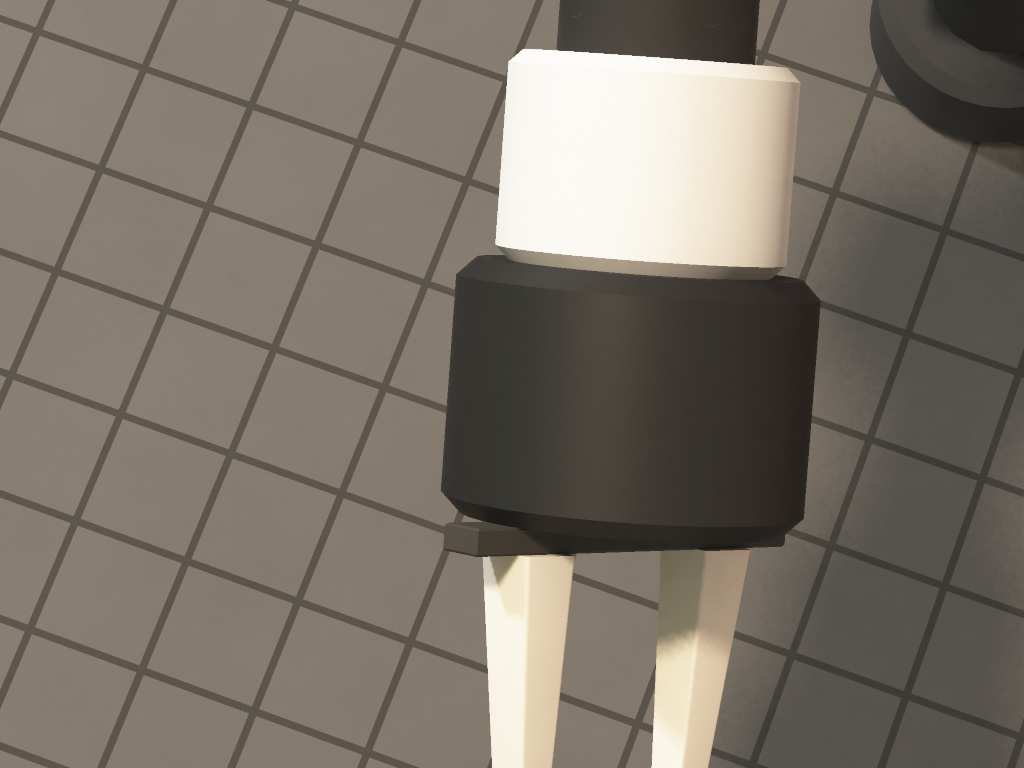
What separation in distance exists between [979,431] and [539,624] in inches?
13.54

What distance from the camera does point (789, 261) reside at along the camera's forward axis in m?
1.188

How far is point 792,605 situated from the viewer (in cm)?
115.5

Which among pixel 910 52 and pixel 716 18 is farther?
pixel 910 52

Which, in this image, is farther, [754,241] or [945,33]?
[945,33]

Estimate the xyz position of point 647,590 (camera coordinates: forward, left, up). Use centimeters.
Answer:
(115.6, -3.9, -5.9)

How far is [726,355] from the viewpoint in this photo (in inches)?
33.05

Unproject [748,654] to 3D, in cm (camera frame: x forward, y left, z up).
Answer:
(115.0, -6.8, -7.7)

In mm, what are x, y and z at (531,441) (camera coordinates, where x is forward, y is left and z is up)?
(843, -4, -12)

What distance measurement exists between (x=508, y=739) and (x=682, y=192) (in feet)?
0.404

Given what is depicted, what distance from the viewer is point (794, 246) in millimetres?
1189

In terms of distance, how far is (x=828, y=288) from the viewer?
118.5 cm

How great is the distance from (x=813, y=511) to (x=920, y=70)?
0.132 metres

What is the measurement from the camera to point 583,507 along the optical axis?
839mm

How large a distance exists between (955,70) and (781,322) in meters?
0.338

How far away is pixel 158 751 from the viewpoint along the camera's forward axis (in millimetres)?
1141

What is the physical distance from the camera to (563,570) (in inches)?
33.75

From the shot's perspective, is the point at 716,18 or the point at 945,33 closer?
the point at 716,18

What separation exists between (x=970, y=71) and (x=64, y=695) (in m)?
0.317

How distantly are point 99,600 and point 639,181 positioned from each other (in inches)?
14.24

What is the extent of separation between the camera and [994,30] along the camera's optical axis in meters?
1.156
